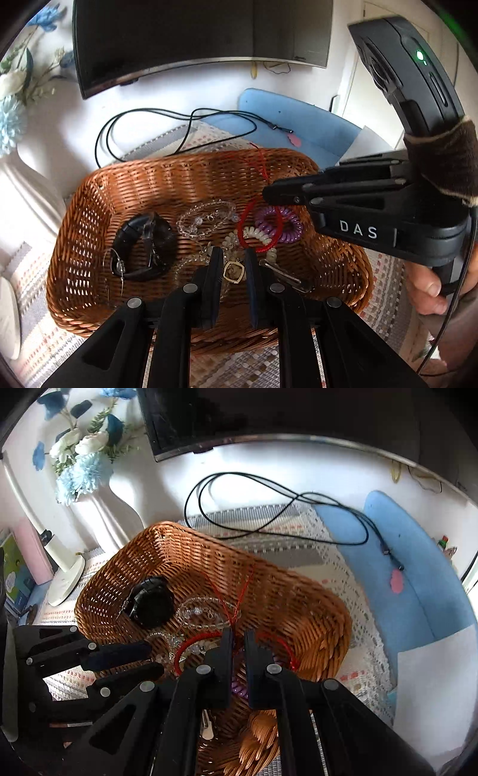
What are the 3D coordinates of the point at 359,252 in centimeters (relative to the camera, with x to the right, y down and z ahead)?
(10.5, 4.1, 12.5)

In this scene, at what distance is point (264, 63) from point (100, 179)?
1.890 ft

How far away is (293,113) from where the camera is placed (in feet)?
1.19

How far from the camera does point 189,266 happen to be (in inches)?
6.27

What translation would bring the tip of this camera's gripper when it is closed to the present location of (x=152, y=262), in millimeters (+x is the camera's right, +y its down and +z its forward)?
(-66, 12, 1)

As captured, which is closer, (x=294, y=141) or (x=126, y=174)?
(x=126, y=174)

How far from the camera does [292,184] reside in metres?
0.13

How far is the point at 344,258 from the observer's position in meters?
0.14

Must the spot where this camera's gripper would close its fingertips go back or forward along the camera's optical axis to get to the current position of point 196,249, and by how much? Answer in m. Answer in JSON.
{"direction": "forward", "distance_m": 0.040}

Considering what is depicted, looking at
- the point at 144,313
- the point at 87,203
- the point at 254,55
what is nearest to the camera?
the point at 144,313

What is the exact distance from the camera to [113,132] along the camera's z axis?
0.876ft

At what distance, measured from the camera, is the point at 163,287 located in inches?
5.79

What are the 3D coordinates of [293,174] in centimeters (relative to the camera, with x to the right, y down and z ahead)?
(7.1, -3.7, 21.6)

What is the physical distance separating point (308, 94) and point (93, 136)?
109.0 cm

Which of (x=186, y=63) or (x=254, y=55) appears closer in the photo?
(x=186, y=63)

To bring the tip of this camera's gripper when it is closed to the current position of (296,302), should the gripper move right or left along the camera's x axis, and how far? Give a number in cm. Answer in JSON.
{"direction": "right", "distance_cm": 2.6}

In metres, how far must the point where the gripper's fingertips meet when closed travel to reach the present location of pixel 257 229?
0.06

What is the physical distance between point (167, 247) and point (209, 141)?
246mm

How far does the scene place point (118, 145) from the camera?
289 mm

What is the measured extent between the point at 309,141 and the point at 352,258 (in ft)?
1.03

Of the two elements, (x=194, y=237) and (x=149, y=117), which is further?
(x=149, y=117)

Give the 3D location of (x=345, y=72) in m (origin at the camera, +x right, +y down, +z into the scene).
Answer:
(1.243, -1.481, 1.380)

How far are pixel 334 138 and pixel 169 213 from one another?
347 mm

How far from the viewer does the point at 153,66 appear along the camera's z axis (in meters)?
0.17

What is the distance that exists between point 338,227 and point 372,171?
6.7cm

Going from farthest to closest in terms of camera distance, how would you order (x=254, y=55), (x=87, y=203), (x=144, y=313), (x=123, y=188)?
(x=254, y=55) > (x=123, y=188) > (x=87, y=203) > (x=144, y=313)

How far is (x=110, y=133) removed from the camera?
263 millimetres
